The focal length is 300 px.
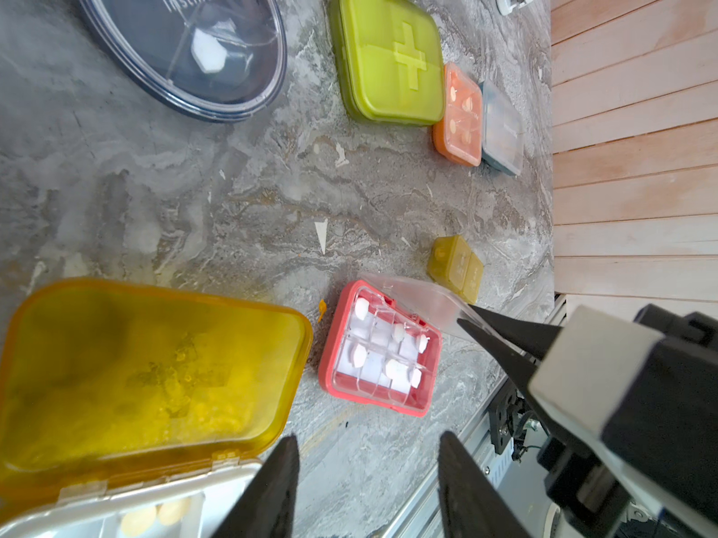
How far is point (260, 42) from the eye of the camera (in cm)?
13.6

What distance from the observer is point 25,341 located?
100 millimetres

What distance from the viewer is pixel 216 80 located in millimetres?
125

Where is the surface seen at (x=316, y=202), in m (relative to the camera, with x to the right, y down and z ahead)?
(-0.025, -0.036, 0.180)

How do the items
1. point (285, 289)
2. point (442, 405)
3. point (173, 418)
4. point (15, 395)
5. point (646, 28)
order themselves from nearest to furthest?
point (15, 395) → point (173, 418) → point (285, 289) → point (442, 405) → point (646, 28)

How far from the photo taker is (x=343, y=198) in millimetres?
194

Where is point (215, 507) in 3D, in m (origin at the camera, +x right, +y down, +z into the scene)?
(-0.061, 0.095, 0.128)

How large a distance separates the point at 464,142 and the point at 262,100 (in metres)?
0.189

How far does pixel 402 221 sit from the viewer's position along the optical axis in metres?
0.238

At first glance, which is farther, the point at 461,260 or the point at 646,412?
the point at 461,260

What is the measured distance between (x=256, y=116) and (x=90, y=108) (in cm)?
6.4

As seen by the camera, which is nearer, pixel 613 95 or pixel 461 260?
pixel 461 260

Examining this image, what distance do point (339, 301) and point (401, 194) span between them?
0.099m

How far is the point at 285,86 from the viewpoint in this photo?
16.5 centimetres

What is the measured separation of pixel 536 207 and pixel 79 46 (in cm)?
53.2

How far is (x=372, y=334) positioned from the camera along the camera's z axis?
0.660ft

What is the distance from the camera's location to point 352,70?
17.9cm

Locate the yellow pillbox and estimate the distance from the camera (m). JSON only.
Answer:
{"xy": [145, 372], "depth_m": 0.123}
